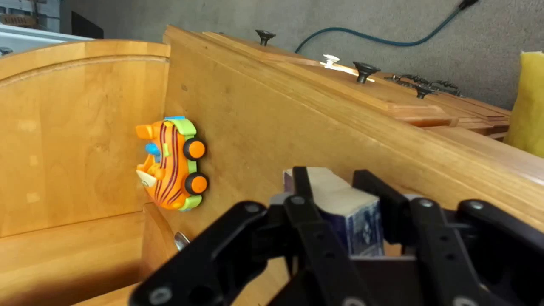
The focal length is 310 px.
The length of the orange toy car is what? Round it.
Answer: 5 inches.
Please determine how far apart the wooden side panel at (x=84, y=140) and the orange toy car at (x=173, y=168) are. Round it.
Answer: 6 inches.
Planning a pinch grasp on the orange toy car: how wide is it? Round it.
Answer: 3 inches.
